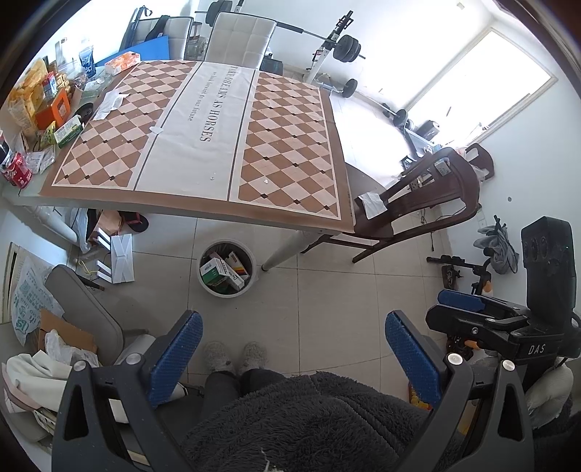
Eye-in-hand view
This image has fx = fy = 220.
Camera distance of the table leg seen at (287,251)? The table leg seen at (287,251) sits about 0.896 metres away.
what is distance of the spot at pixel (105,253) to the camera It's about 0.875 metres away.
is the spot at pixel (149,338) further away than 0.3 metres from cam yes
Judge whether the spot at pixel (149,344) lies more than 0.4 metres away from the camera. yes
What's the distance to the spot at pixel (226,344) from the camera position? Estimated at 1.004 metres.
